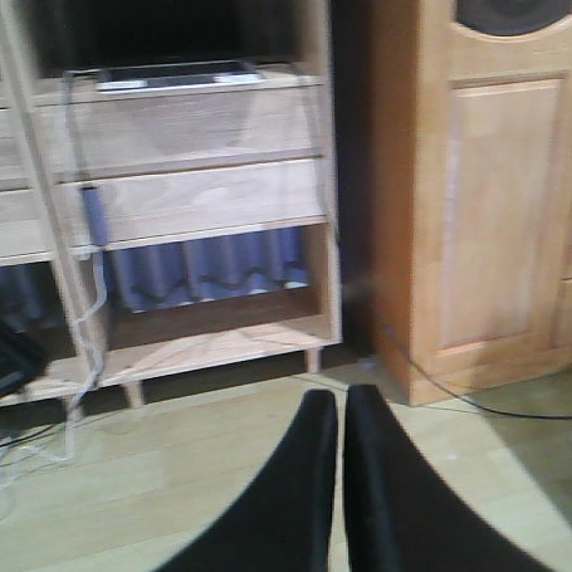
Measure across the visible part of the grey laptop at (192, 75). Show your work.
True size ≈ 31.0 cm
Edge pixels: (96, 82), (257, 71)
Apparent size = √((257 − 96)² + (82 − 71)²) = 161 px
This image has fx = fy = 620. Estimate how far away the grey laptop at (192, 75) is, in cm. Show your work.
Depth = focal length × true size / apparent size = 620 × 31.0 / 161 = 119.4 cm
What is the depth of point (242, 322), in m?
1.69
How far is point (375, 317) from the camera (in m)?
1.64
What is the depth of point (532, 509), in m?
1.24
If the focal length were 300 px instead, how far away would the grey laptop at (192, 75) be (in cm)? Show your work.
Depth = focal length × true size / apparent size = 300 × 31.0 / 161 = 57.8 cm
